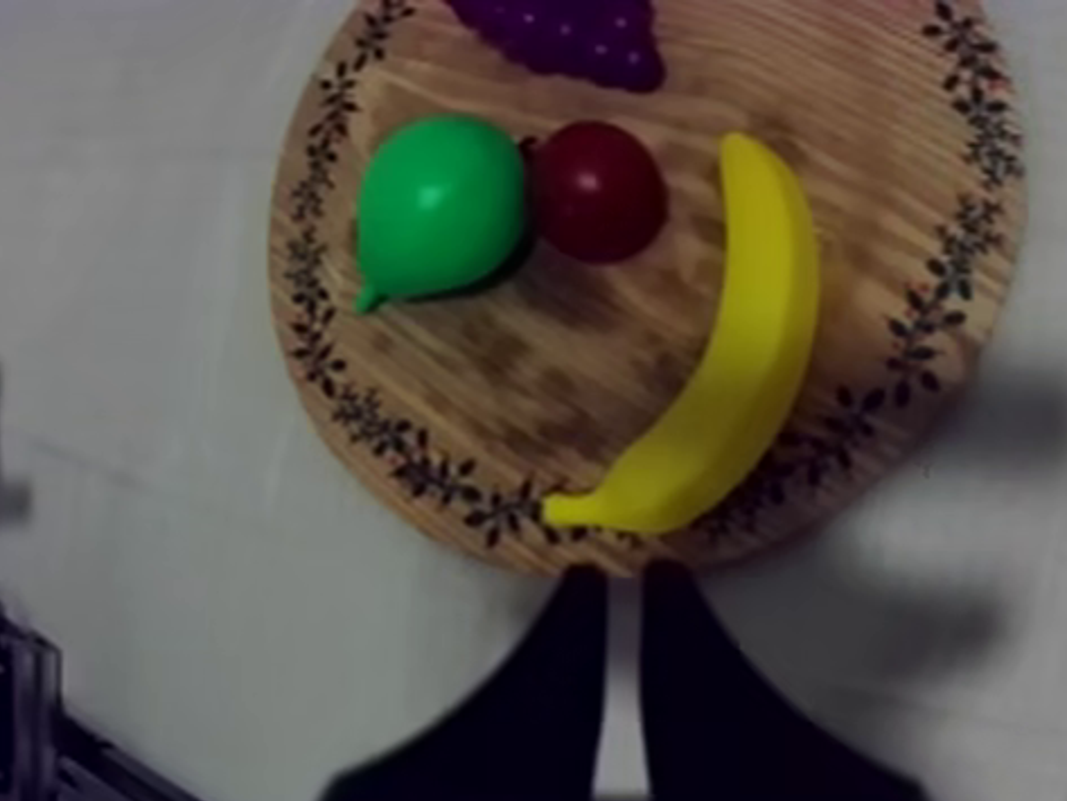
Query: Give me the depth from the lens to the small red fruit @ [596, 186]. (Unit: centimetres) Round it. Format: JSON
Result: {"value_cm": 28}
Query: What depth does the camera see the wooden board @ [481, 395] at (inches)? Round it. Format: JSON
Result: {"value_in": 13}
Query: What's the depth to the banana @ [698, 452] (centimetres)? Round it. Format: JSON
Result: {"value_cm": 26}
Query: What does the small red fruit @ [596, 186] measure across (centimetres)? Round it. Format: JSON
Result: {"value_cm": 5}
